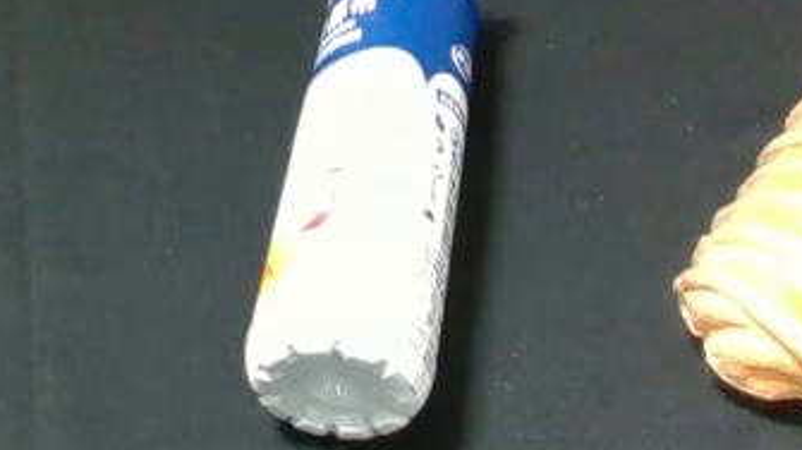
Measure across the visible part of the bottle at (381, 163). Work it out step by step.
Real size: about 4.9 cm
Endpoints: (293, 143), (461, 182)
Apparent size = sqrt((461 - 293)^2 + (182 - 143)^2) = 172 px
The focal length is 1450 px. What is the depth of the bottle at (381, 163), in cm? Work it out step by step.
Depth = focal length * real size / apparent size = 1450 * 4.9 / 172 = 41.3 cm
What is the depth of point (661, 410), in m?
0.41
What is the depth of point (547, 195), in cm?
45.6
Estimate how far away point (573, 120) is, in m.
0.47
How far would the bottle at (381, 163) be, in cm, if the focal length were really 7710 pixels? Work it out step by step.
Depth = focal length * real size / apparent size = 7710 * 4.9 / 172 = 219.6 cm
